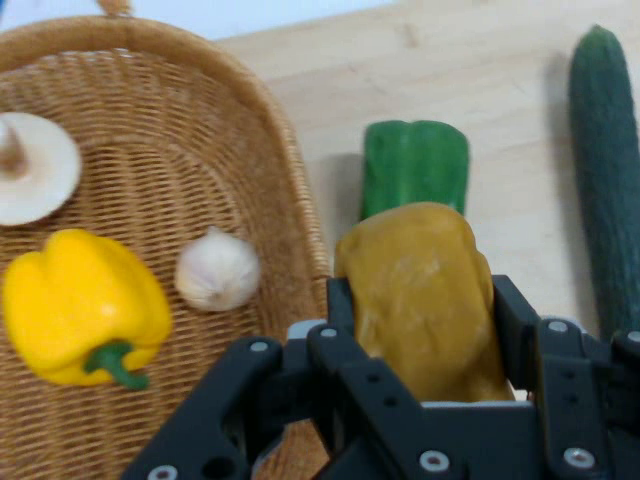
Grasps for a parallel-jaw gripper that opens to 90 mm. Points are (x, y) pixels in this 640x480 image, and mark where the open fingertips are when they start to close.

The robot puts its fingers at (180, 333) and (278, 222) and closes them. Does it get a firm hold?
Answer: No

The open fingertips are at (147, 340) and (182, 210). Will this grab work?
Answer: No

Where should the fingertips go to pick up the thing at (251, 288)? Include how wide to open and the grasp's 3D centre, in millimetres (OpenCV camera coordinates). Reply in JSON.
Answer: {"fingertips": [[175, 248], [267, 311]], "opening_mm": 70, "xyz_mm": [-60, 24, 363]}

